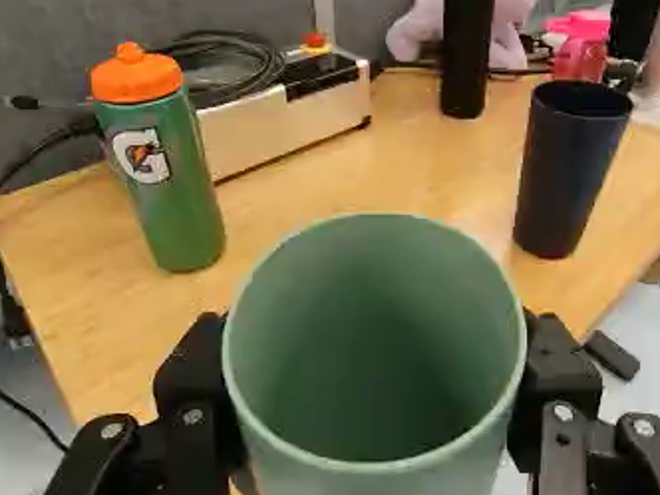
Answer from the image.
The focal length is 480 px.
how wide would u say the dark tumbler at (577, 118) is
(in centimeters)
7.4
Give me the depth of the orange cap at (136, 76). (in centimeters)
36.6
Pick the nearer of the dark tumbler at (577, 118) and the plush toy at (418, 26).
dark tumbler
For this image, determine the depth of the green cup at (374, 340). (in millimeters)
177
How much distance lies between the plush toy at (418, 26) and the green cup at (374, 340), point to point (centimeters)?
83.7
